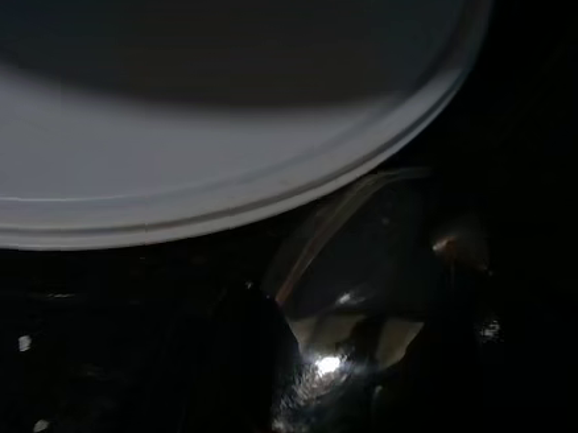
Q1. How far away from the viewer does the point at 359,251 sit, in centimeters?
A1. 9.8 centimeters

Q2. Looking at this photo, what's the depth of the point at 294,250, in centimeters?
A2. 10.1 centimeters

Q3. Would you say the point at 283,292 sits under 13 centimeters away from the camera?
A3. Yes

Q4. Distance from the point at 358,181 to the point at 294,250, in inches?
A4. 0.8 inches

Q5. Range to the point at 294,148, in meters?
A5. 0.112 meters

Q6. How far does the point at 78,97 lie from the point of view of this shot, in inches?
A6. 4.8 inches

